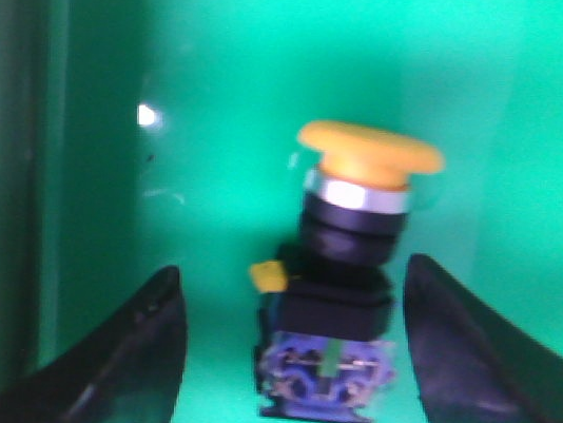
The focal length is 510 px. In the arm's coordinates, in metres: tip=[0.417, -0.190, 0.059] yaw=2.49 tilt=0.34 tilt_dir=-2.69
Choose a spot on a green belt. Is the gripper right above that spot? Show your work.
Green belt: at (274, 45)
Spot straight below the gripper: (301, 301)
Gap right in the picture: about -0.002 m
Gap up in the picture: about 0.060 m
Picture right, in the arm's axes = (cos(yaw), sin(yaw)) = (cos(2.49), sin(2.49)) = (-0.795, 0.606)
Picture up, in the arm's axes = (-sin(yaw), cos(yaw)) = (-0.606, -0.795)
Move = gap right * picture right + gap up * picture up = -0.002 * (-0.795, 0.606) + 0.060 * (-0.606, -0.795) = (-0.035, -0.049) m
New position = tip + move = (0.417, -0.190) + (-0.035, -0.049) = (0.382, -0.239) m
Length of the move = sqrt((-0.035)^2 + (-0.049)^2) = 0.060 m
Lined up (within 0.02 m)? 0.060 >= 0.02, so no
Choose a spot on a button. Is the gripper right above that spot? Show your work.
Button: at (345, 267)
Spot straight below the gripper: (301, 301)
Gap right in the picture: about 0.010 m
Gap up in the picture: about 0.006 m
Picture right, in the arm's axes = (cos(yaw), sin(yaw)) = (cos(2.49), sin(2.49)) = (-0.795, 0.606)
Picture up, in the arm's axes = (-sin(yaw), cos(yaw)) = (-0.606, -0.795)
Move = gap right * picture right + gap up * picture up = 0.010 * (-0.795, 0.606) + 0.006 * (-0.606, -0.795) = (-0.012, 0.001) m
New position = tip + move = (0.417, -0.190) + (-0.012, 0.001) = (0.405, -0.189) m
Length of the move = sqrt((-0.012)^2 + 0.001^2) = 0.012 m
Lined up (within 0.02 m)? 0.012 < 0.02, so yes
